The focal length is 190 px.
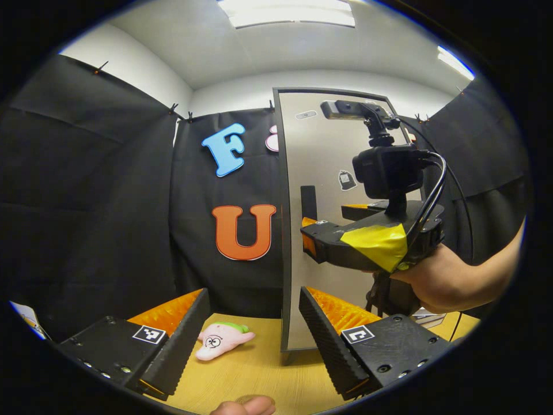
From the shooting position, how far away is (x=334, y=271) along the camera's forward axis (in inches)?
13.23

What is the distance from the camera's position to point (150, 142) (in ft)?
2.340

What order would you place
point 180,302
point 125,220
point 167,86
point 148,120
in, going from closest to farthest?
point 180,302 < point 125,220 < point 148,120 < point 167,86

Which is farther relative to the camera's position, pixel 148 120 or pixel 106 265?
pixel 148 120

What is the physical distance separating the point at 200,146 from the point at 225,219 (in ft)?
1.697

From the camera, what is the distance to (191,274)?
78.9cm

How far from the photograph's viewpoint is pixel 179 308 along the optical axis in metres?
0.093

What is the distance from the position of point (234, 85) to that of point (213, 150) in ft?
4.499

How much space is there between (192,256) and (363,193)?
2.556 ft

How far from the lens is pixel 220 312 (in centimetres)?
73.8

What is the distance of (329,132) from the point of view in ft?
1.260

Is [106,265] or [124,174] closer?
[106,265]

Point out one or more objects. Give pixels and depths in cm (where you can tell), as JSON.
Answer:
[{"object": "wooden counter", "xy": [256, 374]}, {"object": "cabinet", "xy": [330, 150], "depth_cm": 37.7}, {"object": "plush toy", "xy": [220, 340], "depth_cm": 40.6}]

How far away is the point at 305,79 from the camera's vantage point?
1.531 metres

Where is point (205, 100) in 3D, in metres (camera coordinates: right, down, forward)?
(-0.735, -1.328, 1.576)

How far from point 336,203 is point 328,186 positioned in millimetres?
42

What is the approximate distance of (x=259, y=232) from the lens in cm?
77.9

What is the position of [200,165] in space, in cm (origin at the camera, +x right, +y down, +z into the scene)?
(-39.7, -25.8, 89.4)
